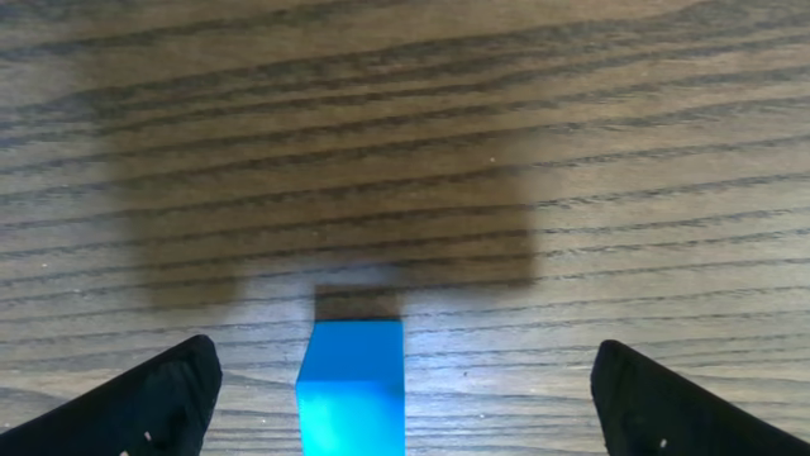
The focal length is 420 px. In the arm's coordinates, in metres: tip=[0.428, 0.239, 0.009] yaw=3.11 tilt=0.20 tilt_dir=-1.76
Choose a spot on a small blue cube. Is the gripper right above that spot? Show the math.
Small blue cube: pixel (352, 388)
Where the gripper would land: (404, 351)
Gap right in the image ≈ -0.012 m
Gap up in the image ≈ -0.004 m
Image right, in the arm's axes = (cos(yaw), sin(yaw)) = (cos(3.11), sin(3.11)) = (-1.000, 0.032)
Image up, in the arm's axes = (-sin(yaw), cos(yaw)) = (-0.032, -1.000)
Move = gap right × image right + gap up × image up = -0.012 × (-1.000, 0.032) + (-0.004) × (-0.032, -1.000) = (0.012, 0.004) m
New position = tip + move = (0.428, 0.239) + (0.012, 0.004) = (0.440, 0.243) m
Length of the move = √(0.012² + 0.004²) = 0.013 m
Lined up (within 0.02 m)? 0.013 < 0.02, so yes
